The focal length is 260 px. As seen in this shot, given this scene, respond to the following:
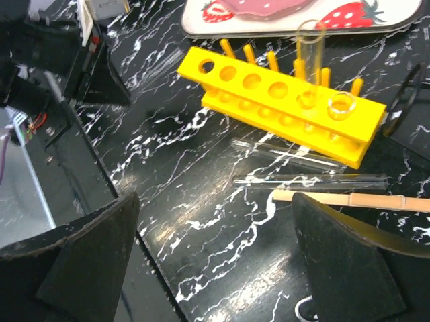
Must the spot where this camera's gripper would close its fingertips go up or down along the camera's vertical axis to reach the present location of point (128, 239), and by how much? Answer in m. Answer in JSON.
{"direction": "down", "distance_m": 0.019}

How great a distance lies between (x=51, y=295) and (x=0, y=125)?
67.2cm

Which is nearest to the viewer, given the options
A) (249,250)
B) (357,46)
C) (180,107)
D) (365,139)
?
(365,139)

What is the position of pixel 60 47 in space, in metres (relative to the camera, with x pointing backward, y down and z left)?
(-0.299, -0.134, 0.181)

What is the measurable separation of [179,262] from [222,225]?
78mm

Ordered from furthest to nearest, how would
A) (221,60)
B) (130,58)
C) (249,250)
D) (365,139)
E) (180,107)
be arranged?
(130,58) → (180,107) → (249,250) → (221,60) → (365,139)

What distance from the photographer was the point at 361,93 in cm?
33.4

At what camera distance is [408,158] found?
0.975 feet

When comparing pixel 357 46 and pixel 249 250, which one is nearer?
pixel 249 250

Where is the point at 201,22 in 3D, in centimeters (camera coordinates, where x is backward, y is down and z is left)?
(-44.9, -24.3, 2.8)

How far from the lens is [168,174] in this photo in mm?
398

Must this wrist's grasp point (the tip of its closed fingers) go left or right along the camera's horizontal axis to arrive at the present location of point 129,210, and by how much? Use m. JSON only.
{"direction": "left", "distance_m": 0.043}

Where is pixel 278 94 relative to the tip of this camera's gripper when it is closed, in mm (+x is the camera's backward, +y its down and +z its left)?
(-132, -93, -67)

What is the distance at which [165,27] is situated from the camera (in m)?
0.483

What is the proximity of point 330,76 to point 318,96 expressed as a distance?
120 mm

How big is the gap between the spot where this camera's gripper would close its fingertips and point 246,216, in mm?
203

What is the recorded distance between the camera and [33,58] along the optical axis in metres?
0.292

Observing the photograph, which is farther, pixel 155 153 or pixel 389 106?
pixel 155 153

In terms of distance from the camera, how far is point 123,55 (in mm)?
500

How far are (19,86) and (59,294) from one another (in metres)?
0.535

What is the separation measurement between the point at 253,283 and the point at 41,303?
0.288 m

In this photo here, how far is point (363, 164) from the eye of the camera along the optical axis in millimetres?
311

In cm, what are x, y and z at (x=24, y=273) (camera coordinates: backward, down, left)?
(-6.1, 2.6, 4.5)

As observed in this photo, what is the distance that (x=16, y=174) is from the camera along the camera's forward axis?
1.681ft

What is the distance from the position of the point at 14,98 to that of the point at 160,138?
11.46 inches

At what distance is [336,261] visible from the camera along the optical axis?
93 millimetres

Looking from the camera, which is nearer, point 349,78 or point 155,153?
point 349,78
